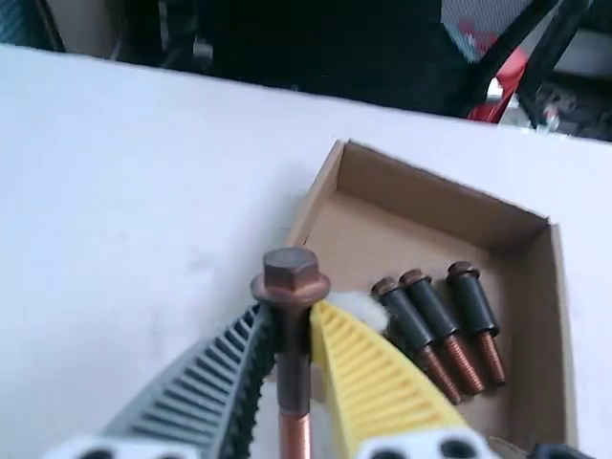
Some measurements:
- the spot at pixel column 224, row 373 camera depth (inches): 3.7
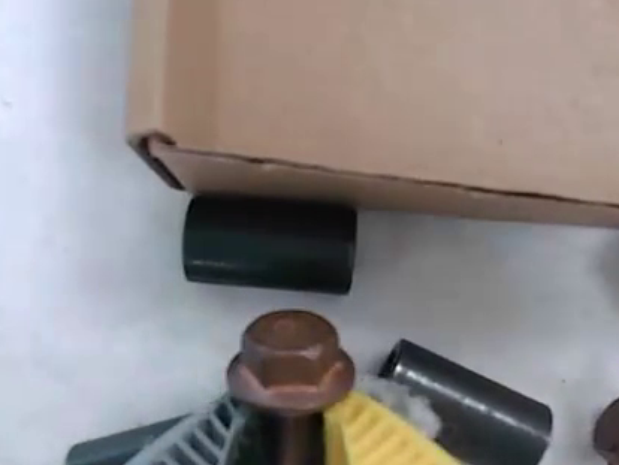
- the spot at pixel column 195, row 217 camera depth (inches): 5.5
